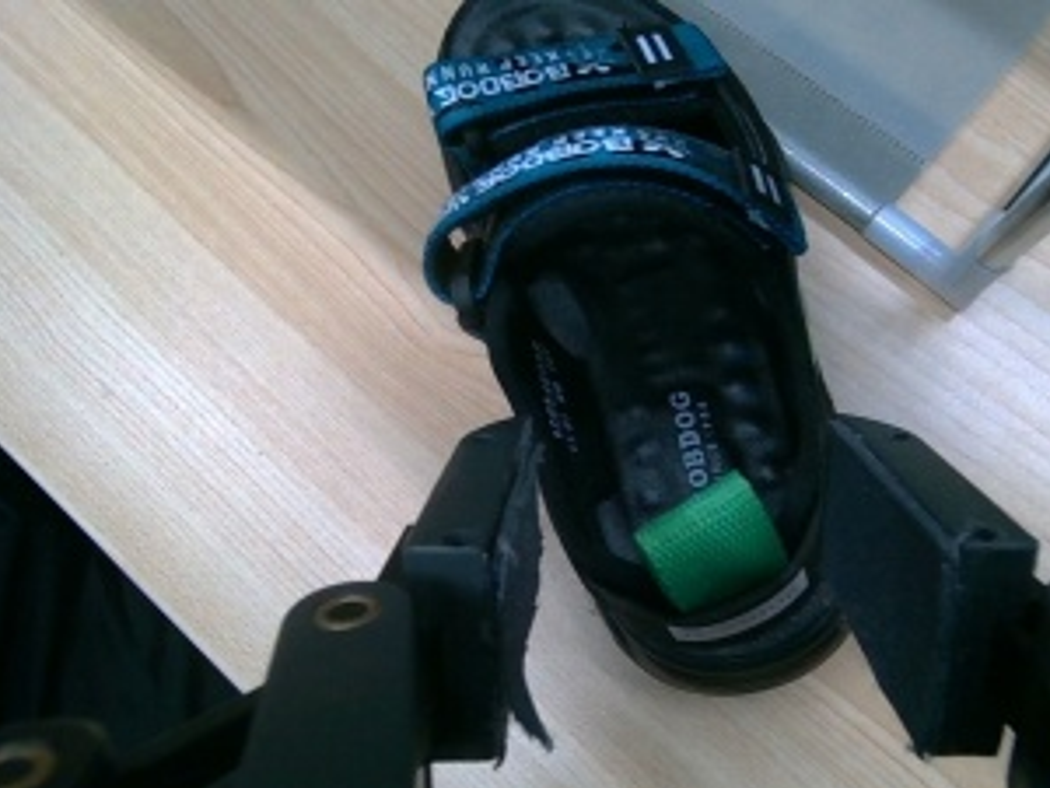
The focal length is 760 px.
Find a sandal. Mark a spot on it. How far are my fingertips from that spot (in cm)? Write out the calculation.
Where the fingertips would meet: at (678, 464), depth ≈ 11.2 cm
Sandal: at (617, 236), depth ≈ 19.9 cm
Forward = object depth - fingertip depth = 19.9 - 11.2 = 8.7 cm
Right of the fingertips ≈ -0.9 cm
Down from the fingertips ≈ -5.5 cm
Straight-line distance = sqrt(forward^2 + right^2 + down^2) = sqrt(8.7^2 + (-0.9)^2 + (-5.5)^2) = 10.3 cm
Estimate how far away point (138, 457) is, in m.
0.219
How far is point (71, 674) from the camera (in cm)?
28.9
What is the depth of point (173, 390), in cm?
22.2
